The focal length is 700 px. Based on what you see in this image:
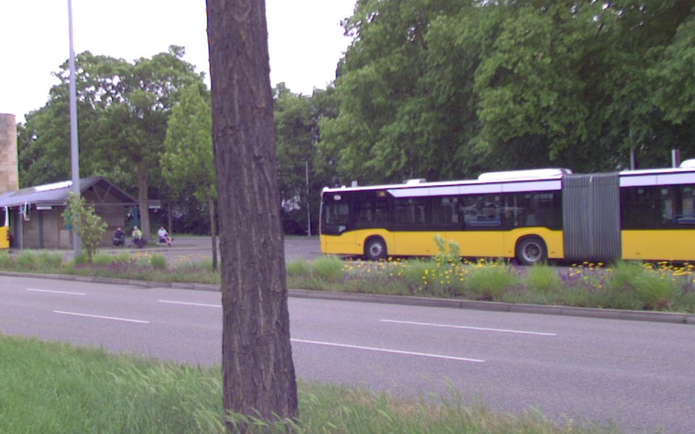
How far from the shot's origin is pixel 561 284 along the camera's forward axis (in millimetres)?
15101

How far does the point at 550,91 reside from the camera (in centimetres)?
2630

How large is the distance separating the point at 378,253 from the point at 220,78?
23508 millimetres

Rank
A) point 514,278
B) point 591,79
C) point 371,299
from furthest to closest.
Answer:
point 591,79 > point 371,299 > point 514,278

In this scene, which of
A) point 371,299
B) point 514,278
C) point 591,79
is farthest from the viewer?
point 591,79

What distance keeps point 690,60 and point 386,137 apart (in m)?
12.3

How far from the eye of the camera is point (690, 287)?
1359cm

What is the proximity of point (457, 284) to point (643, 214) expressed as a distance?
1086 centimetres

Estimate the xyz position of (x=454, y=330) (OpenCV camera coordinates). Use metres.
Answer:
(1.61, 1.73, 11.41)

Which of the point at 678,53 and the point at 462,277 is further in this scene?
the point at 678,53

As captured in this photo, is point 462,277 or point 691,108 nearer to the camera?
point 462,277

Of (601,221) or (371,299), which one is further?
(601,221)

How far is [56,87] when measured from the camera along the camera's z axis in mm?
41420

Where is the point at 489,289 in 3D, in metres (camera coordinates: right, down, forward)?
(2.86, 1.46, 15.31)

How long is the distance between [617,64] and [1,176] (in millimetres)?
51199

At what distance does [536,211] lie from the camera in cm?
2655

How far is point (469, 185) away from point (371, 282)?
9.37 meters

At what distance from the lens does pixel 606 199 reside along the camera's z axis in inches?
897

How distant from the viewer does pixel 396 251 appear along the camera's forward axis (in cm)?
2701

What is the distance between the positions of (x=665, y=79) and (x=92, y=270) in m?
21.1

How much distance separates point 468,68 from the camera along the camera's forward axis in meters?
29.8

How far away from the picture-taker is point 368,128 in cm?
3211

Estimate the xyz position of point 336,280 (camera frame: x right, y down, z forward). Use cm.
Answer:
(-31, 156, 1801)
